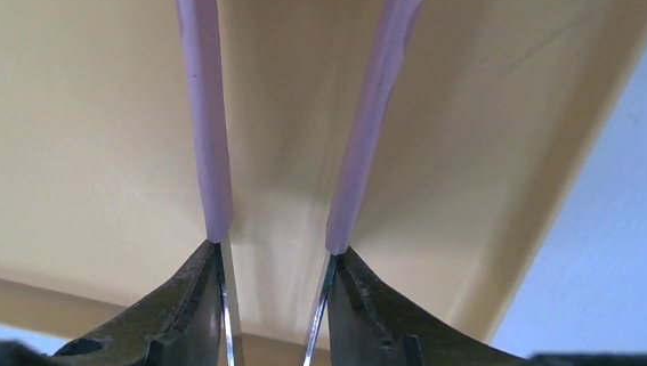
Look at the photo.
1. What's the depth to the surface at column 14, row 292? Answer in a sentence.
From where the picture was taken, the surface at column 14, row 292 is about 17.1 centimeters away.
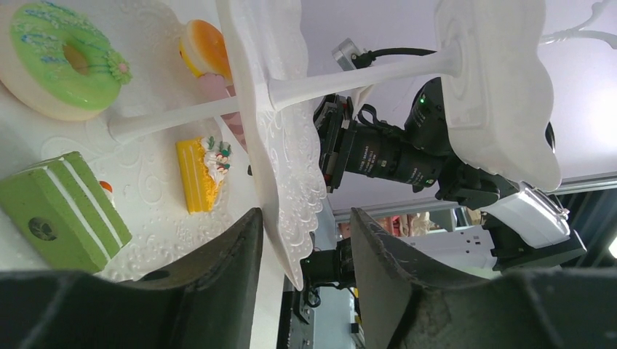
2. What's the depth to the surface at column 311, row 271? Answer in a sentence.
From where the picture was taken, the surface at column 311, row 271 is about 59.7 centimeters away.
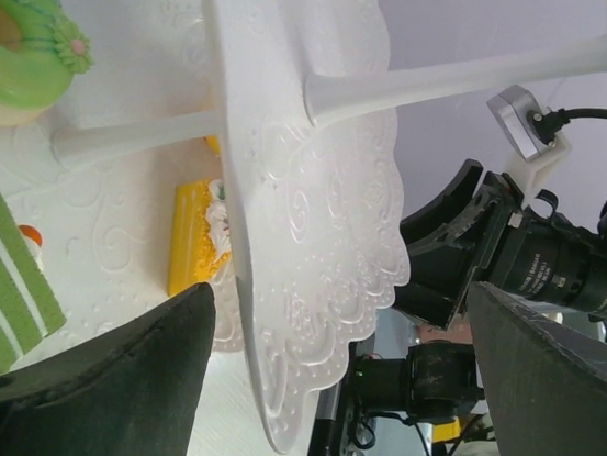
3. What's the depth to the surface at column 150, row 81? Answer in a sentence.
From where the picture was taken, the surface at column 150, row 81 is about 30.3 centimeters away.
